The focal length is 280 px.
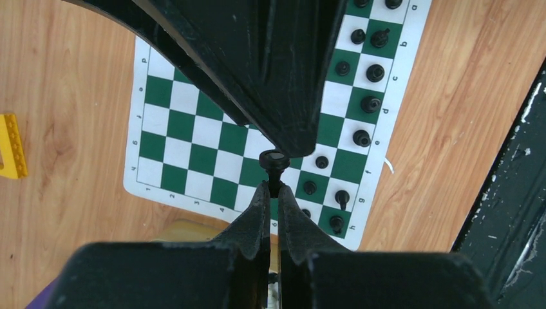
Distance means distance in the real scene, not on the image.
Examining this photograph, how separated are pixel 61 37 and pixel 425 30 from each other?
1.509 ft

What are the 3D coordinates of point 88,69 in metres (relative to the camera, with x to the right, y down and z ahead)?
(-0.258, -0.119, 0.374)

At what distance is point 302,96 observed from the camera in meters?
0.097

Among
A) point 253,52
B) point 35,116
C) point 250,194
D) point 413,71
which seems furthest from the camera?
point 35,116

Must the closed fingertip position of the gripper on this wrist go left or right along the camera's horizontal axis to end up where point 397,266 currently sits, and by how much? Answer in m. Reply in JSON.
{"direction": "right", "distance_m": 0.016}

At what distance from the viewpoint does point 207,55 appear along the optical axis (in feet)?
0.249

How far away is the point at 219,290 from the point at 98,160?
445 mm

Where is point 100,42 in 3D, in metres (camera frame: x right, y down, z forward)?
(-0.235, -0.152, 0.364)

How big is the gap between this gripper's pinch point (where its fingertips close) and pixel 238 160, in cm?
21.7

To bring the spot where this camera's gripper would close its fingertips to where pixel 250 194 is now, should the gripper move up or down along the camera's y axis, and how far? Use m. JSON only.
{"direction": "down", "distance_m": 0.030}

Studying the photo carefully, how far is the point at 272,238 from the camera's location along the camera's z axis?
8.0cm

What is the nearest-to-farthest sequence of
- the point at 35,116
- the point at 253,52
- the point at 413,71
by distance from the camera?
the point at 253,52, the point at 413,71, the point at 35,116

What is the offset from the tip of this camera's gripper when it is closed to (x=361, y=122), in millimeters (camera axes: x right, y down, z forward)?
(99, -58, 177)

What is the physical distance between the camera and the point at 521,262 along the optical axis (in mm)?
321

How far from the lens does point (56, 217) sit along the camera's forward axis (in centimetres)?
43.0

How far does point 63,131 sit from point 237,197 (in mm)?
275

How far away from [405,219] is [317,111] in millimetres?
291

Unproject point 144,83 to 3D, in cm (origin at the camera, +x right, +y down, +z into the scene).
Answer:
(-17.5, -9.7, 36.3)

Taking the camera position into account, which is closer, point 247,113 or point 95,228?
point 247,113

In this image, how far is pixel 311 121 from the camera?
0.102 meters

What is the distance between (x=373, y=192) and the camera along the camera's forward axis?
33.8 centimetres

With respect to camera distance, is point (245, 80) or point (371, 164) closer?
point (245, 80)

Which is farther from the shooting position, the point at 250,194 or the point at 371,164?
the point at 250,194

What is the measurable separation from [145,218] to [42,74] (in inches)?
9.80

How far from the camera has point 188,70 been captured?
139mm

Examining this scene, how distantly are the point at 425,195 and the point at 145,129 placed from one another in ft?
1.203

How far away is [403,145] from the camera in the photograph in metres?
0.324
